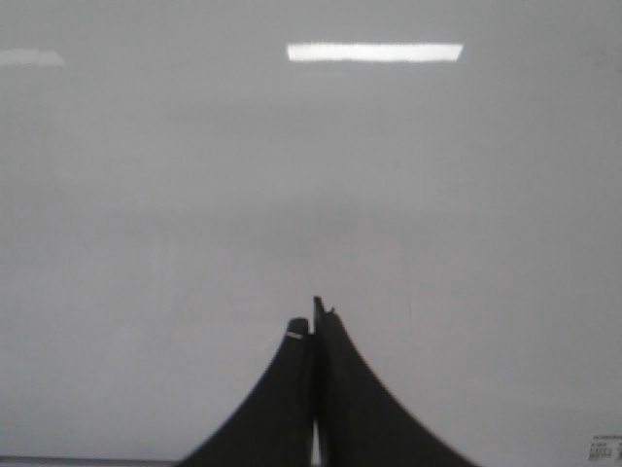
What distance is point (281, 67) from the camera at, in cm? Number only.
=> 32.0
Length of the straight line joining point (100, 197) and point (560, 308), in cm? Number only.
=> 34.6
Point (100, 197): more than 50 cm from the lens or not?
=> nope
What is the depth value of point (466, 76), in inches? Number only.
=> 12.4
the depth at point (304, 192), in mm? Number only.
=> 342
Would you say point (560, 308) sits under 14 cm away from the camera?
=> nope
